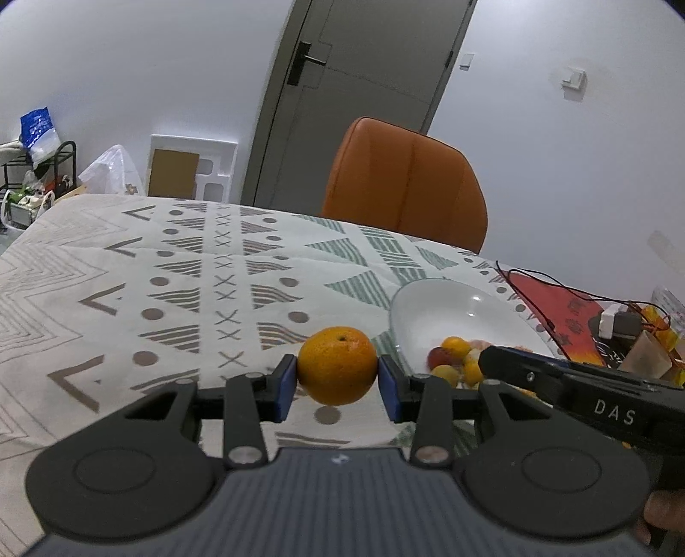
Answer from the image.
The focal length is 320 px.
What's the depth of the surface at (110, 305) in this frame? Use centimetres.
21 cm
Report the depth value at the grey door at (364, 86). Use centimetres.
138 cm
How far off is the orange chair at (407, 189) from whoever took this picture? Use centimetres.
75 cm
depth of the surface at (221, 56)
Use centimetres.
113 cm
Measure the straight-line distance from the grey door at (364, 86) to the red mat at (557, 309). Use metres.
1.39 m
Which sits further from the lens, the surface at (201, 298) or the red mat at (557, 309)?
The red mat at (557, 309)
